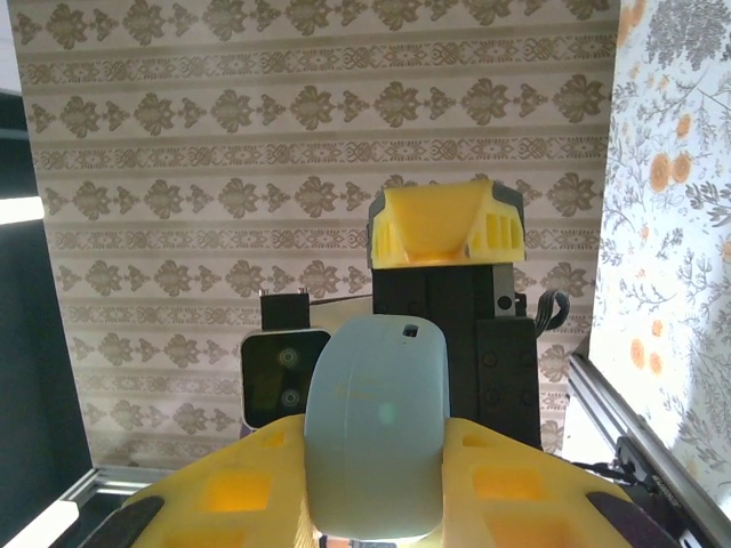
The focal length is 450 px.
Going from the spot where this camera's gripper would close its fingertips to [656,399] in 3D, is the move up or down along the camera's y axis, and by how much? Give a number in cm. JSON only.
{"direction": "down", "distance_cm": 9.7}

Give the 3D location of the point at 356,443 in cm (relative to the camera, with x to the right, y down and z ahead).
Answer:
(-0.2, 3.1, 8.0)

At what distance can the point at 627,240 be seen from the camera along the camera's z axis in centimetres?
53.7

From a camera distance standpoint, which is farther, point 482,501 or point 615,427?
point 615,427

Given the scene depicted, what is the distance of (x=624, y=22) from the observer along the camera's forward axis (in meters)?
0.545

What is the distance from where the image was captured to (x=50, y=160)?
78.4 cm

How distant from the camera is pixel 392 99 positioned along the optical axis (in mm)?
697

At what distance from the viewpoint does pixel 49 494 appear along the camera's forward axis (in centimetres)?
272.5

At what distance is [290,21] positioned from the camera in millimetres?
689

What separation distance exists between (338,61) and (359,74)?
3.8 centimetres

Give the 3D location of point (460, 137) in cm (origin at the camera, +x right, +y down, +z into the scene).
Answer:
(14.4, -21.3, 69.6)

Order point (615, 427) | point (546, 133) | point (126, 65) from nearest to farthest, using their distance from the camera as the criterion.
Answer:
point (615, 427)
point (546, 133)
point (126, 65)

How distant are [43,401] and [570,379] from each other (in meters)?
3.094

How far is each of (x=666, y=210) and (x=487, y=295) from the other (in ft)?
1.215

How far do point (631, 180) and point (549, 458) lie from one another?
55.4 centimetres

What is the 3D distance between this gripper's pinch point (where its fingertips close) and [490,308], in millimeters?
110

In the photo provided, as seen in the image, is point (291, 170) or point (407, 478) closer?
point (407, 478)

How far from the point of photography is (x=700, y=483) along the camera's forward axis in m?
0.392

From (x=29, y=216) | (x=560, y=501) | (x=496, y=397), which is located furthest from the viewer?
(x=29, y=216)

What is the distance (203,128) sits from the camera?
2.431 ft

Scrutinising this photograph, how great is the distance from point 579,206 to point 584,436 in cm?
35.6

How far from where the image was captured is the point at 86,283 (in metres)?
0.833

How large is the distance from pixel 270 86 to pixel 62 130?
384 mm

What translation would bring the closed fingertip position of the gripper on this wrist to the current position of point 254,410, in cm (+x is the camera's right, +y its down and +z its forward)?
(-5.0, 2.3, 9.6)

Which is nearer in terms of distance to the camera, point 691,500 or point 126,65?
point 691,500

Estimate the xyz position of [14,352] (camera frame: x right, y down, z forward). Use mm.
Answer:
(-2010, 445, 2498)

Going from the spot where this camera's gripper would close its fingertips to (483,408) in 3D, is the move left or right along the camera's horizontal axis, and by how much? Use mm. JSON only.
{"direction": "right", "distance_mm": 46}
